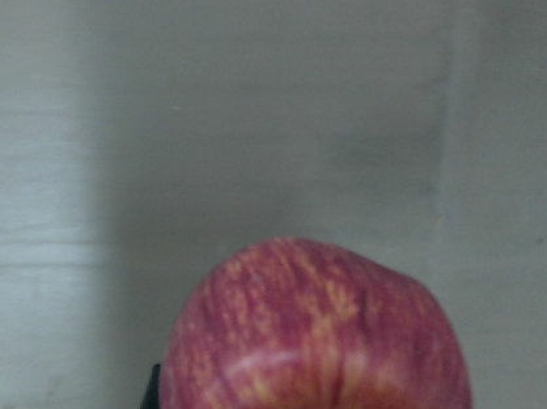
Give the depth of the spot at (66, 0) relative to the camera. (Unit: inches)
roughly 8.1 in

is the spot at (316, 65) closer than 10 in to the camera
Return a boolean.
true

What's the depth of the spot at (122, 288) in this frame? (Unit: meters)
roughly 0.228 m

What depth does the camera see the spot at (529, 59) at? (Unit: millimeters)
roughly 219 mm

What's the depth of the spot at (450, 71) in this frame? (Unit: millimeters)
roughly 218 mm

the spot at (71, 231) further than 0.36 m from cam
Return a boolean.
false

